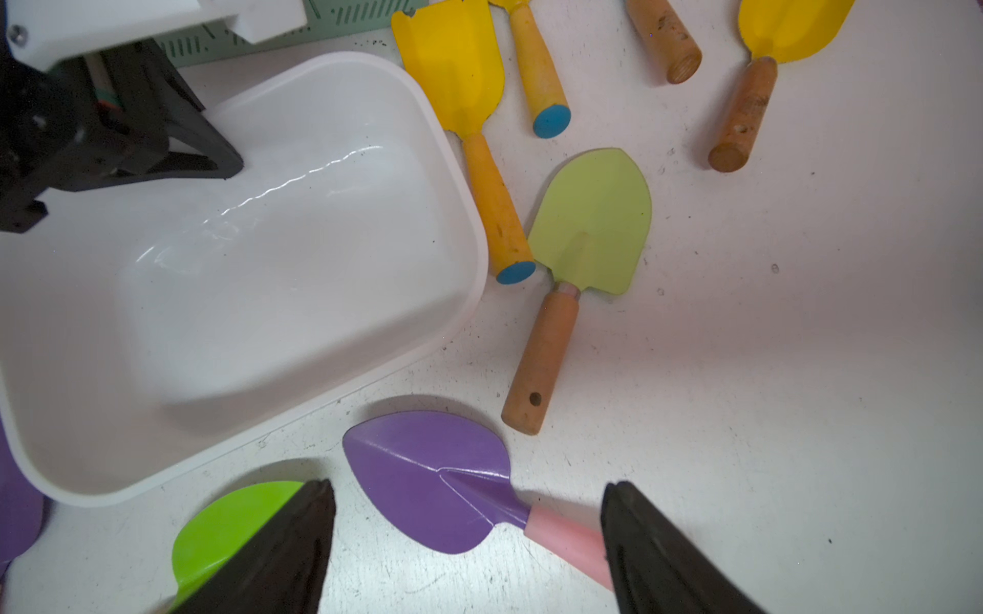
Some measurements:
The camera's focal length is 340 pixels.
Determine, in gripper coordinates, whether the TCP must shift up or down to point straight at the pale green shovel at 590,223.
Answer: up
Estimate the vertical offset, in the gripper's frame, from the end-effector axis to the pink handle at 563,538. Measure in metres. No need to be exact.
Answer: down by 0.11
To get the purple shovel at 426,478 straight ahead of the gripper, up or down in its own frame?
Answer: down
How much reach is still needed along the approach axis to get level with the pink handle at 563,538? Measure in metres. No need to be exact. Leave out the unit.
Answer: 0.06
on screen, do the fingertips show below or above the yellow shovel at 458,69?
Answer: Below.
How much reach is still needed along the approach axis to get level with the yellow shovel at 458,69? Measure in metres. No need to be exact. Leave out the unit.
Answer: 0.24
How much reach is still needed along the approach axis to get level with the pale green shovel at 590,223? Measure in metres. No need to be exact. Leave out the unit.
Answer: 0.17
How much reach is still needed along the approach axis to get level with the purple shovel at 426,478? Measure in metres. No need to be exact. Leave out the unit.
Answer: 0.08
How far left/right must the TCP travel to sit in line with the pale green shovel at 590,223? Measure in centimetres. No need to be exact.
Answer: right by 8
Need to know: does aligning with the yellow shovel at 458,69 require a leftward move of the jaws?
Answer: Yes.
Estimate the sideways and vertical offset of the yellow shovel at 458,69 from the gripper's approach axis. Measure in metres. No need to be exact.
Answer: left by 0.01; up by 0.12
